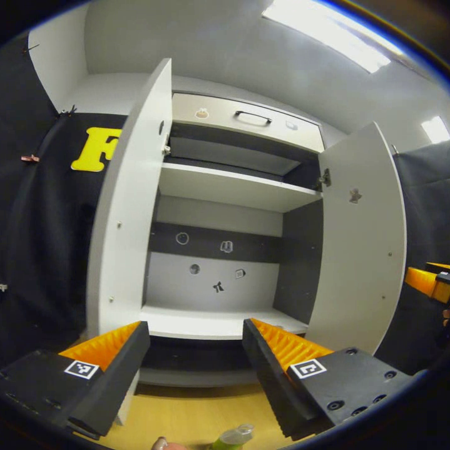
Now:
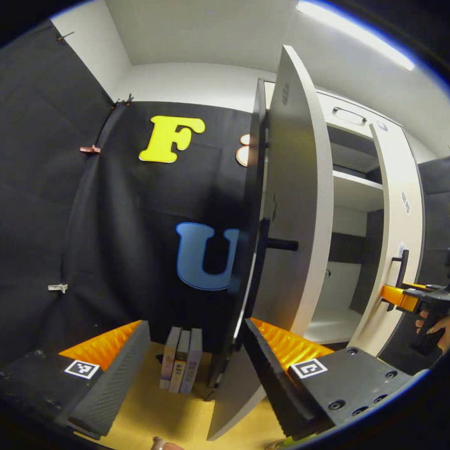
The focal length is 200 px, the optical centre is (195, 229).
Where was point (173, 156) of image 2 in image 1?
[100, 166]
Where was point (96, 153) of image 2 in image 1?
[35, 162]
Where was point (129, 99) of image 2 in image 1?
[72, 110]
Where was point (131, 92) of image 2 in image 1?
[75, 103]
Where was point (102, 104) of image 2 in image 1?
[47, 115]
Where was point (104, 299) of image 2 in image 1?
[38, 299]
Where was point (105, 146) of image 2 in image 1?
[43, 155]
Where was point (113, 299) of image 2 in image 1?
[46, 299]
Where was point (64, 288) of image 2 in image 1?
[3, 287]
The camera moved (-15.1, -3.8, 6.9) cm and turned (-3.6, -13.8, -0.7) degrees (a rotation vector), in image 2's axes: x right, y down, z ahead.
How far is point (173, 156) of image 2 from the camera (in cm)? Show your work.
In image 1: (100, 166)
Lens distortion: too large to triangulate
Depth by eye ≈ 91.7 cm
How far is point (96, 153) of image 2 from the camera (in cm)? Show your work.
In image 1: (35, 162)
Lens distortion: too large to triangulate
Depth by eye ≈ 81.3 cm
